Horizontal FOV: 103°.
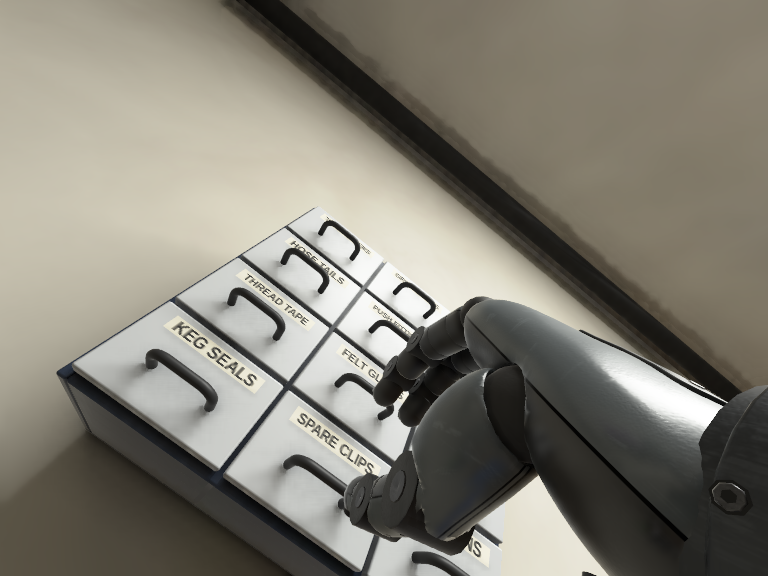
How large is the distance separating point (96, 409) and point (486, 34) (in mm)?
1188

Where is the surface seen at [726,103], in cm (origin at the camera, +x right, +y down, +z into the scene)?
(89.2, -48.1, 79.7)

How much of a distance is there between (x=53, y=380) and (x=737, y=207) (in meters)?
1.523

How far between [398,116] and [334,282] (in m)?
0.867

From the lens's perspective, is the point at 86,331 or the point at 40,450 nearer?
the point at 40,450

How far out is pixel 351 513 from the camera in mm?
123

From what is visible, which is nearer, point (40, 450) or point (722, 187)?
point (40, 450)

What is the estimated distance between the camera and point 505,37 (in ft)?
2.911

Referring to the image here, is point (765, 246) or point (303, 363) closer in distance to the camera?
point (303, 363)

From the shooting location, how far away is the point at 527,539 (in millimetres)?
458

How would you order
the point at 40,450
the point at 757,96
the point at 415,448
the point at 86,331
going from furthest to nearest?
the point at 757,96
the point at 86,331
the point at 40,450
the point at 415,448

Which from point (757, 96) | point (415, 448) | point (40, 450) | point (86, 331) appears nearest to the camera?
point (415, 448)

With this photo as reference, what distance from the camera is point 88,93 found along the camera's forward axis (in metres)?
0.519

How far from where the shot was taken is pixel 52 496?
256mm

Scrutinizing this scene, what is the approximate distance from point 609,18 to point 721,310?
1.010 meters

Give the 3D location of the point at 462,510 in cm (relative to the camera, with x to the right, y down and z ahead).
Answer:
(2.1, 6.0, 8.2)

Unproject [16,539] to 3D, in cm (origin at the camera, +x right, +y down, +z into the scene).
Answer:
(-28.3, 19.4, 23.5)

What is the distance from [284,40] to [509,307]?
4.644 ft

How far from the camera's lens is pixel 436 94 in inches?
40.51

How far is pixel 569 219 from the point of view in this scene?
3.560ft

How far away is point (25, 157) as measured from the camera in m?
0.405

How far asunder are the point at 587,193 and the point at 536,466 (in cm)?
120.7

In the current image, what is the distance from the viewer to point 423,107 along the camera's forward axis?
3.494ft
